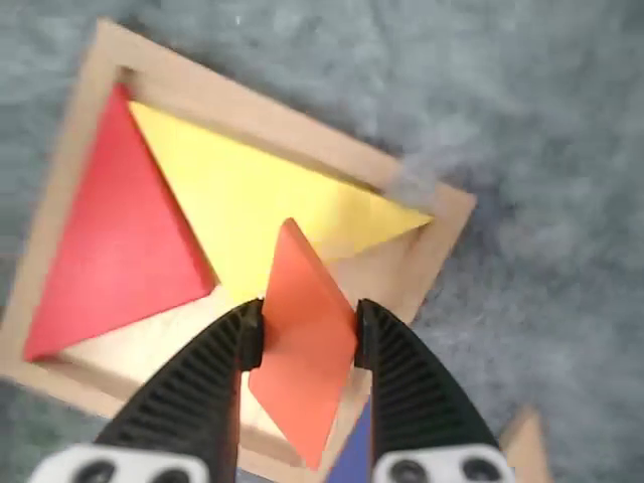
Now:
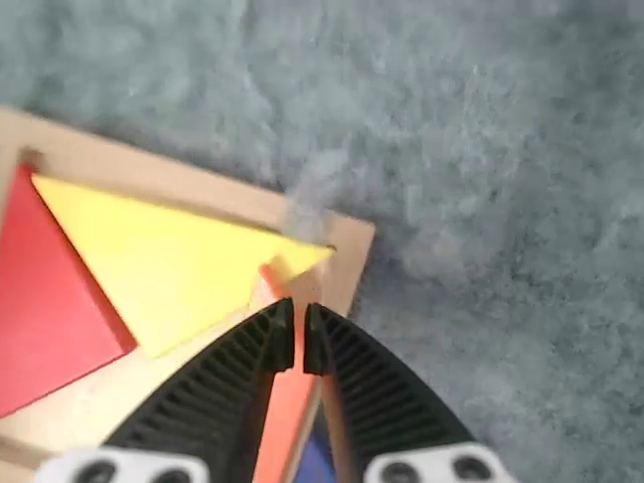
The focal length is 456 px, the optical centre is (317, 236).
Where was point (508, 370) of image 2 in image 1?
[571, 351]
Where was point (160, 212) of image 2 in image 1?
[259, 156]
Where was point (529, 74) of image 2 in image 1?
out of view
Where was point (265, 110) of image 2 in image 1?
[379, 58]
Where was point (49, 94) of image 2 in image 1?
[146, 7]
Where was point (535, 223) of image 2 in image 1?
[631, 215]
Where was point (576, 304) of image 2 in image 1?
out of view
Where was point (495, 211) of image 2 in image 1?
[595, 198]
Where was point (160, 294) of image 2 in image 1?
[249, 239]
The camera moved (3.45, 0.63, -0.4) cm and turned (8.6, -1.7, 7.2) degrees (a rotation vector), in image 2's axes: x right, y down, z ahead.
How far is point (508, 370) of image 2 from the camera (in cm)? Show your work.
Same point in image 1: (571, 351)
Lens distortion: small
Without the rotation = (571, 351) rotated by (-8.6, 1.7, -7.2) degrees = (619, 393)
Parallax in x = 619 − 508 = 111 px
Pixels from centre = 619 − 317 = 302 px
Depth = (focal length × move right − pixels from centre × move ahead) / parallax = (456 × 3.45 − 302 × (-0.4)) / 111 = (1573.2 − (-120.8)) / 111 = 1694 / 111 = 15.3 cm
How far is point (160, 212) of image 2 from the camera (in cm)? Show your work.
Same point in image 1: (259, 156)
Lens distortion: small
Without the rotation = (259, 156) rotated by (-8.6, 1.7, -7.2) degrees = (268, 232)
Parallax in x = 268 − 160 = 108 px
Pixels from centre = 268 − 317 = -49 px
Depth = (focal length × move right − pixels from centre × move ahead) / parallax = (456 × 3.45 − (-49) × (-0.4)) / 108 = (1573.2 − 19.6) / 108 = 1553.6 / 108 = 14.4 cm
